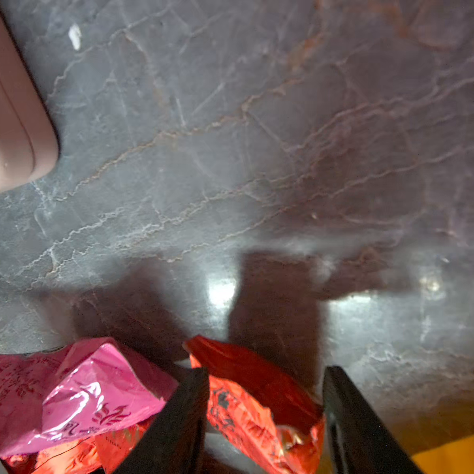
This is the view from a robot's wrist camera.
Along the gripper's pointing direction, the pink packet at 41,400 lies ahead of the fingertips by 2.4 cm.
The left/right gap between the gripper fingers and the pink packet measures 11.6 cm left.
The gap between the jaw tips and the red tea bag at 265,413 is about 1.2 cm.
In the gripper frame, the vertical correction needed to align with the pink packet is 4.7 cm down.
